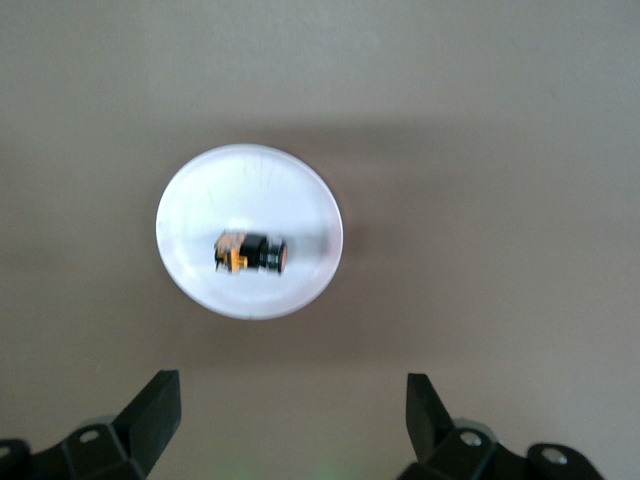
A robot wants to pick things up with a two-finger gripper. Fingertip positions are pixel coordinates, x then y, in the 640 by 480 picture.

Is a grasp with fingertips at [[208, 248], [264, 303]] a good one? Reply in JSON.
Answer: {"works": false, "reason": "slips"}

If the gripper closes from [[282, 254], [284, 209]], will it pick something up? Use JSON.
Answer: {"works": false, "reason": "finger_hits_object"}

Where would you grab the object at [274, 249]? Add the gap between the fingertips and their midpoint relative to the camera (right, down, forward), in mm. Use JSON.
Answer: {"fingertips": [[254, 272], [255, 221]], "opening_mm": 57, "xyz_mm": [-70, 6, 398]}

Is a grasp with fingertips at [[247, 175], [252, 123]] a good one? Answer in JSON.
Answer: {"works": true}

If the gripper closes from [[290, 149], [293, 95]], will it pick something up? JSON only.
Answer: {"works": false, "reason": "finger_hits_object"}

